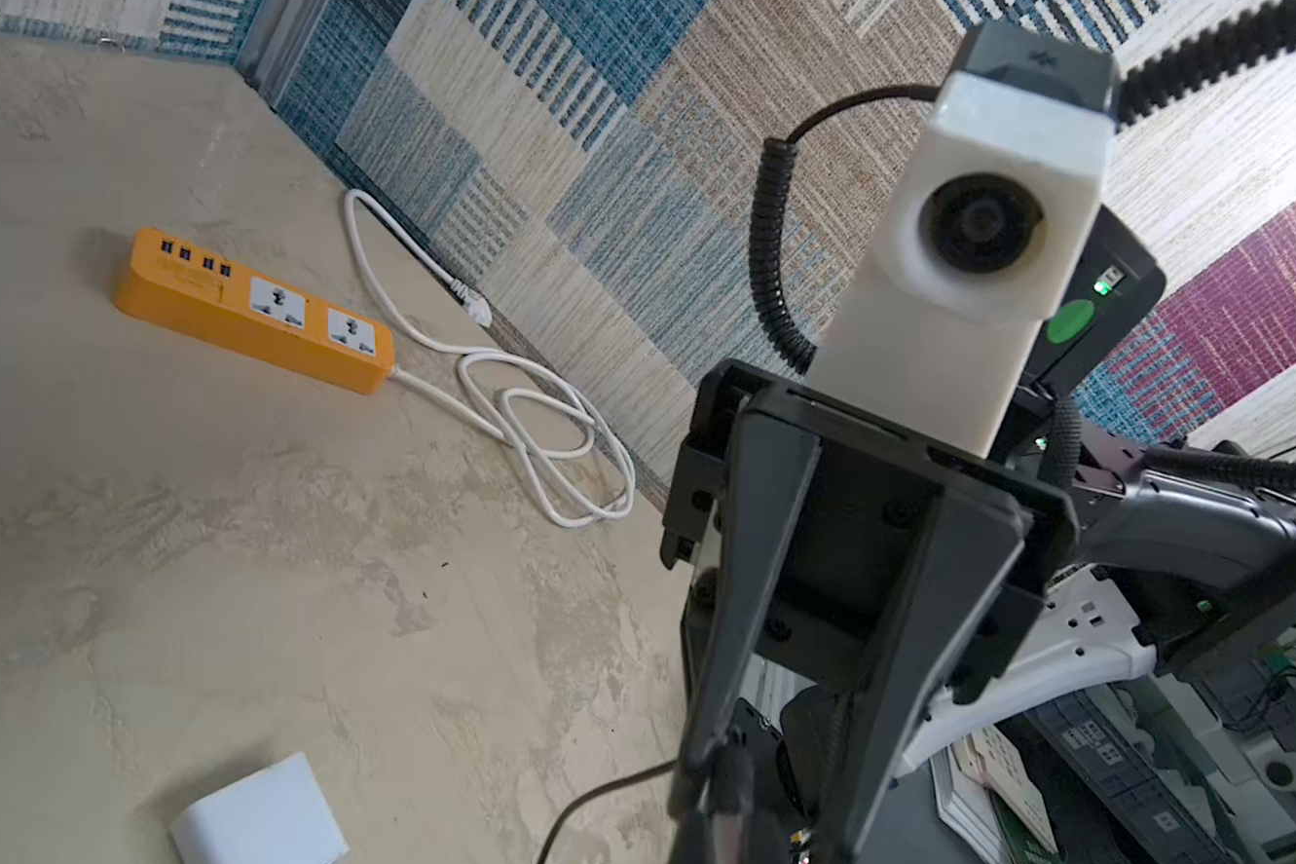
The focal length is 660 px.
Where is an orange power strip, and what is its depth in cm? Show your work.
Position in the image: (190, 288)
Opposite edges: (244, 354), (273, 280)
Size in pixels = sqrt((273 - 244)^2 + (354 - 280)^2) = 79 px
Actual size: about 5.4 cm
Depth = focal length * actual size / size in pixels = 660 * 5.4 / 79 = 45.1 cm
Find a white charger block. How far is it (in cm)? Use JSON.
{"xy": [261, 837], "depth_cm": 28.4}
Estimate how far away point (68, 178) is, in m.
0.43
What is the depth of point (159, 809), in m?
0.29
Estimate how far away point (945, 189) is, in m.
0.14
